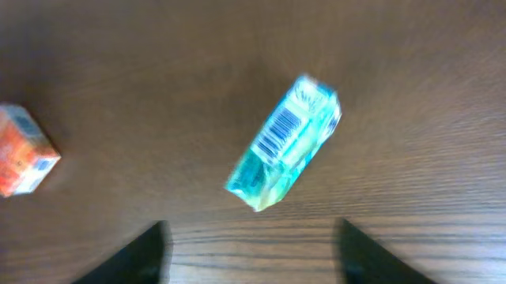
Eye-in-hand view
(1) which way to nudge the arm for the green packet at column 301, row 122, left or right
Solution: right
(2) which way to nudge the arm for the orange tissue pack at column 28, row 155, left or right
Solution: left
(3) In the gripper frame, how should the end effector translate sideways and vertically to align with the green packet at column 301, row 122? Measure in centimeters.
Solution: right: 2.5, up: 2.3
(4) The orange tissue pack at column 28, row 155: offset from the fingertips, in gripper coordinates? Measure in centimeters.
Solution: left: 20.4, down: 4.0, forward: 13.1
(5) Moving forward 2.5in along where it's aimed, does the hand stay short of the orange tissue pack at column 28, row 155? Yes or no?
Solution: yes
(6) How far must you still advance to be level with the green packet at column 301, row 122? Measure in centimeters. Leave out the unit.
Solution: 5.3
